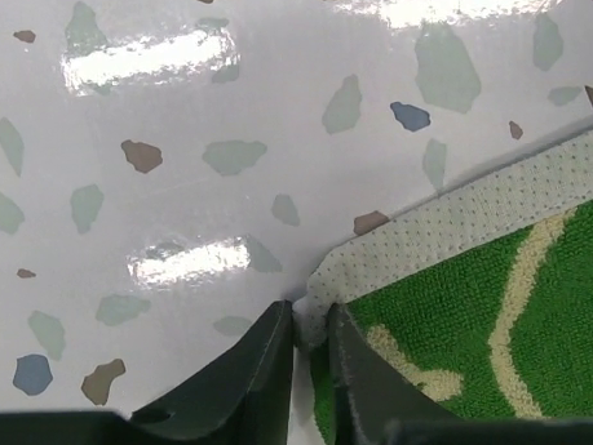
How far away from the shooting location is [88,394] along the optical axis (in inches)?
6.53

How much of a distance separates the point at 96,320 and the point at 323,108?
94 millimetres

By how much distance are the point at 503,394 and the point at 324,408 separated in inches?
2.21

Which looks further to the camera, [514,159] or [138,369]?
[138,369]

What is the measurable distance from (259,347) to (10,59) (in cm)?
9.9

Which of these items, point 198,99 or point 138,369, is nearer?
point 198,99

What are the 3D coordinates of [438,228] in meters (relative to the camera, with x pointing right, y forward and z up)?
(0.040, 0.139, -0.002)

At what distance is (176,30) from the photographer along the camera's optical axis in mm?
130

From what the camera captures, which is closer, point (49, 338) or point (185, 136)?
point (185, 136)

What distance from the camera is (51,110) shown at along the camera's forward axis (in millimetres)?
139

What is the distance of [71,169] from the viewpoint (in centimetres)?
14.4

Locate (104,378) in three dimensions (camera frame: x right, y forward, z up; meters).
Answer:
(-0.061, 0.164, -0.050)

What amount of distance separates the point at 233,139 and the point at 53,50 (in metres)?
0.05

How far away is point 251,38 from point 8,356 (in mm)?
124

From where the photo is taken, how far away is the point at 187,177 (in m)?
0.14

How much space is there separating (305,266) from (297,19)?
0.07 m

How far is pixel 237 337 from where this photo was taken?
15.6 cm

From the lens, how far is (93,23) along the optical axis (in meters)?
0.13

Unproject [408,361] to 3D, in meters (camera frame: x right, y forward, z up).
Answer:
(0.034, 0.151, -0.043)

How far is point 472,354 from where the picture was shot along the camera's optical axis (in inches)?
5.80

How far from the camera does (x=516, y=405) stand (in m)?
0.15
